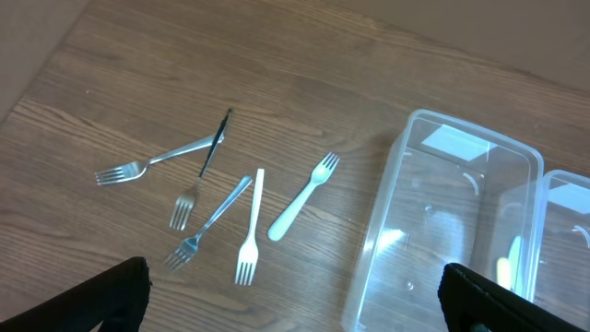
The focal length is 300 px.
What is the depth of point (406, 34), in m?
0.555
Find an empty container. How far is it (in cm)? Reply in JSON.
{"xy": [442, 230], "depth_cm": 45.6}
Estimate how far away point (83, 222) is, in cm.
42.5
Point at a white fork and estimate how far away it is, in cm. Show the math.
Location: (300, 199)
Endpoints: (269, 239), (335, 155)
Size in pixels = √((335 − 269)² + (239 − 155)²) = 107 px
True size ≈ 16.5 cm
Distance from the camera = focal length × true size / size in pixels = 300 × 16.5 / 107 = 46.3 cm
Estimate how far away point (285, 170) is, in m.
0.467
